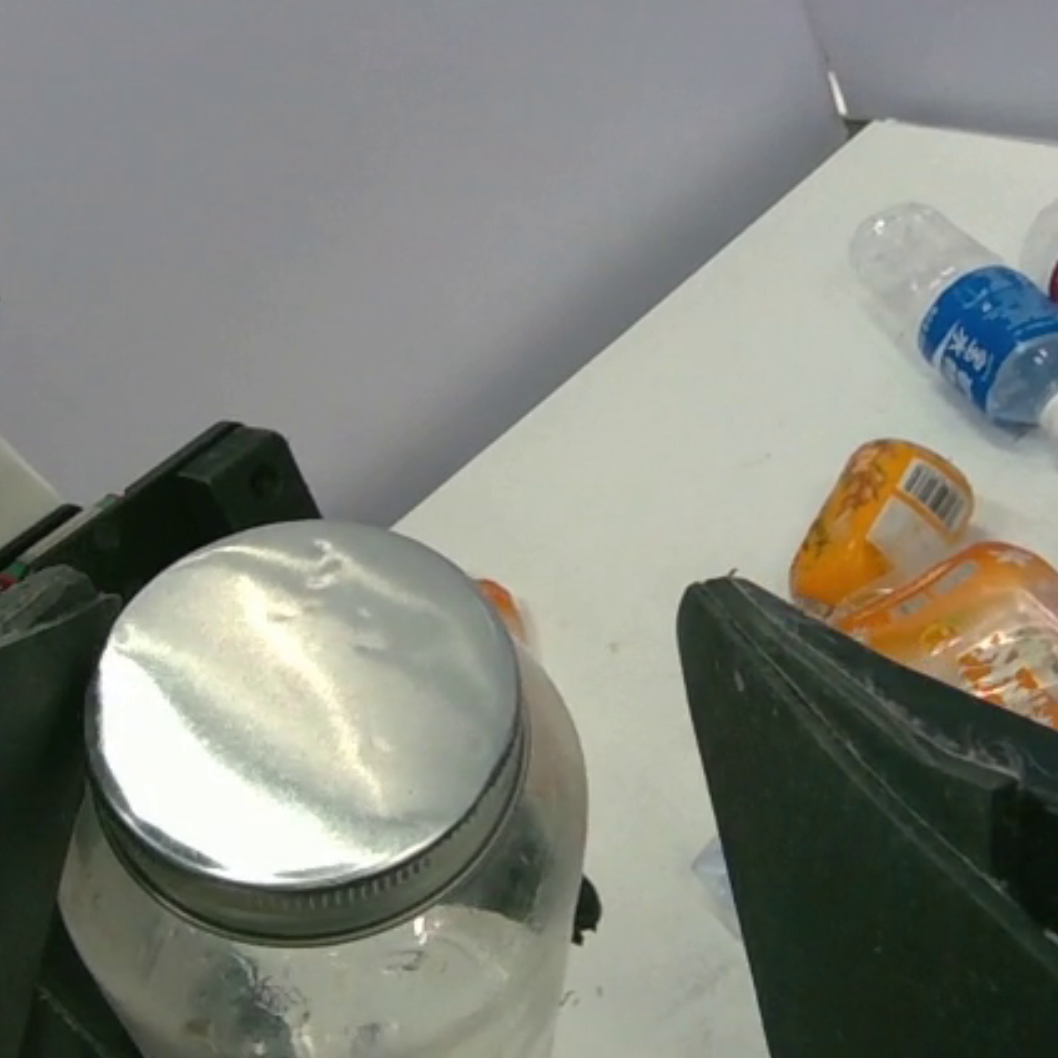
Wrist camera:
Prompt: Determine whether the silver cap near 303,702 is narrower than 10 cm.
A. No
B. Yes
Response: B

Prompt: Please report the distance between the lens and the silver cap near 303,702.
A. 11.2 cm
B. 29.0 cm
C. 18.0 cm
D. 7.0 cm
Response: A

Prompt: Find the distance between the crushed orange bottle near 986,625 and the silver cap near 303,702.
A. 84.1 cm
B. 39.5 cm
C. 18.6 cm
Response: B

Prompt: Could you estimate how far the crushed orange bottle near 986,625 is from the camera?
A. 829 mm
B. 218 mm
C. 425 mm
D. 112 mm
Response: C

